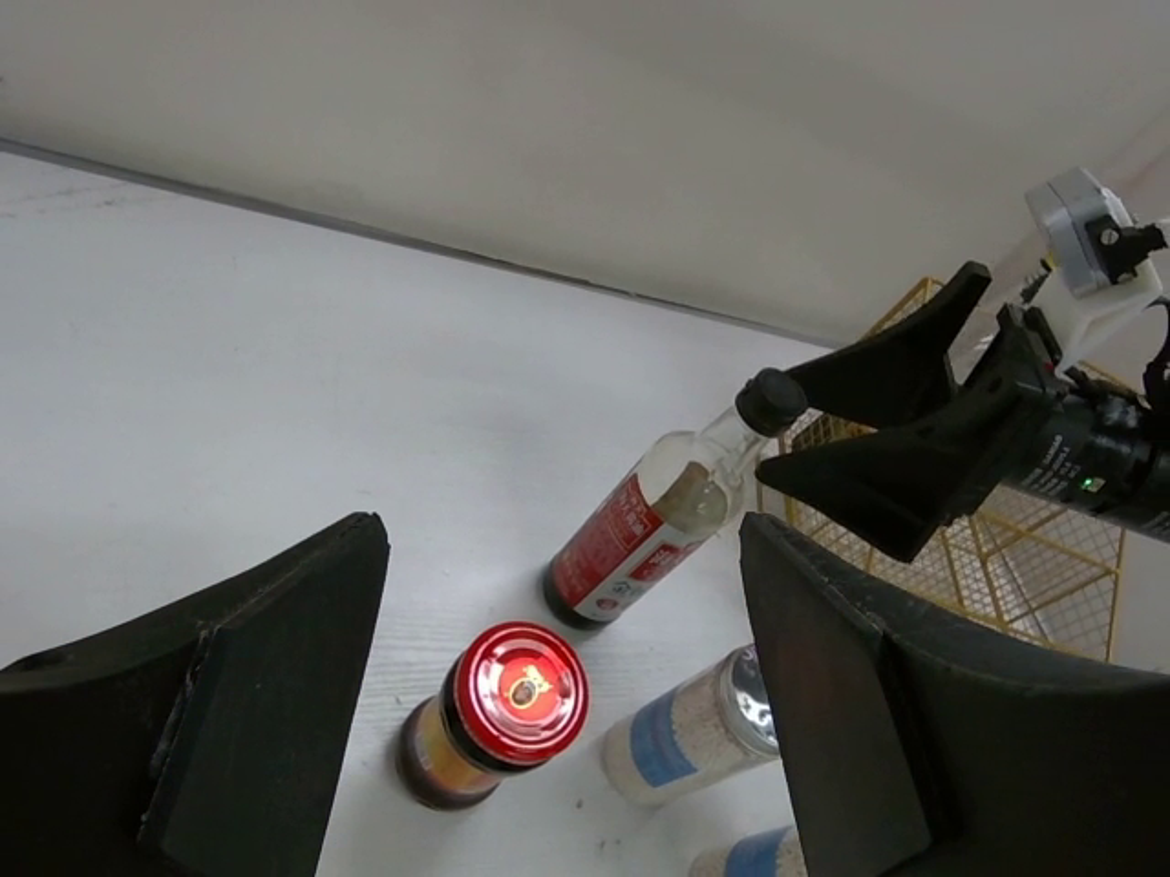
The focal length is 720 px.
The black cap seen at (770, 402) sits 14.0 inches from the camera.
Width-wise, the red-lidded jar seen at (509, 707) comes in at 2.2 inches.
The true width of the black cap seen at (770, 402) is 1.3 inches.
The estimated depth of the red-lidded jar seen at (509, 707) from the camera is 12.8 inches.
